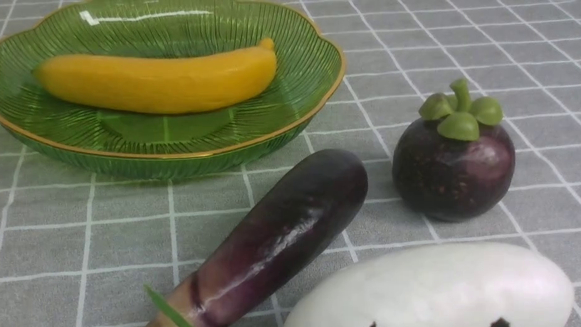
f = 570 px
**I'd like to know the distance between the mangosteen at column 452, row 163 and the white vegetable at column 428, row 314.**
The distance is about 0.116m.

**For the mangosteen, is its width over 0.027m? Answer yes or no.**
Yes

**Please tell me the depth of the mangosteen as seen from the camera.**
Close to 0.297m.

